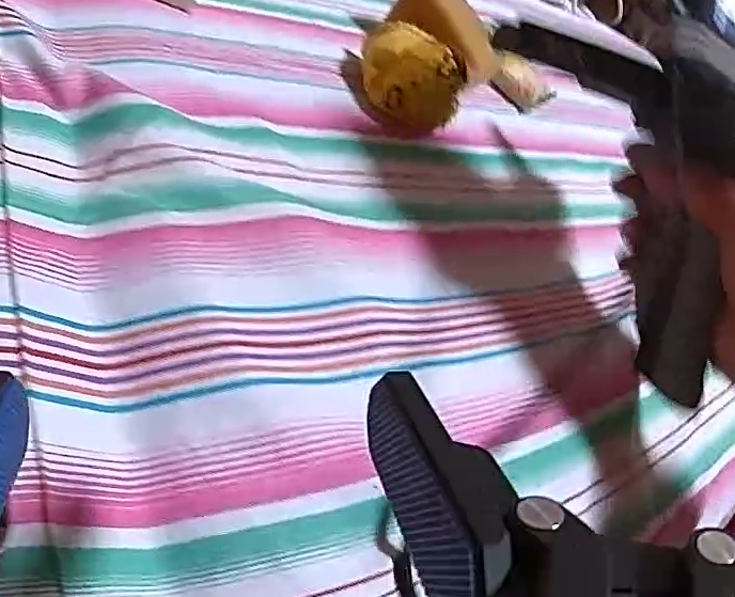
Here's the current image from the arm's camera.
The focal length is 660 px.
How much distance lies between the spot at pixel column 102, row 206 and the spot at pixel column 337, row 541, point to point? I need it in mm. 151mm
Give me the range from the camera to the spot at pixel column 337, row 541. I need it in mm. 201mm
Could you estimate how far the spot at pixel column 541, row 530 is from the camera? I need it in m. 0.083m
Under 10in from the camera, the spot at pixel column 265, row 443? yes
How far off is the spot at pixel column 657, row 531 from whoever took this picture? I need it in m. 0.281m
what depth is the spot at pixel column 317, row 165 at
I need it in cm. 30.7cm
